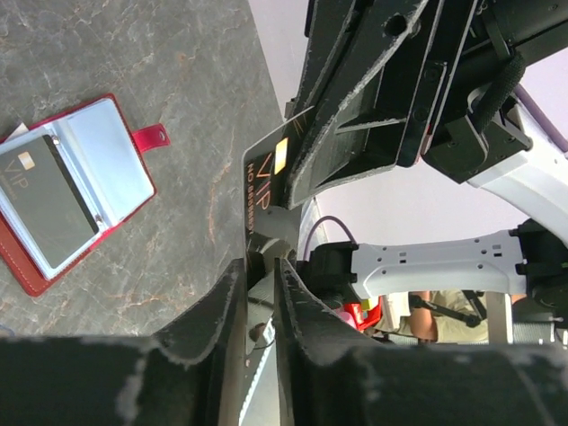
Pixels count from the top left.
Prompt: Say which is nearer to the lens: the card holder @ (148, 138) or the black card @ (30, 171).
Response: The black card.

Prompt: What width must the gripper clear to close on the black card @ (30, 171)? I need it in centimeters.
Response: 4.9 cm.

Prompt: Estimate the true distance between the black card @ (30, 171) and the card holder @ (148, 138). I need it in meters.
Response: 0.125 m.

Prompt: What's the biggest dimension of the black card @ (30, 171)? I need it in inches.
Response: 3.3 in.

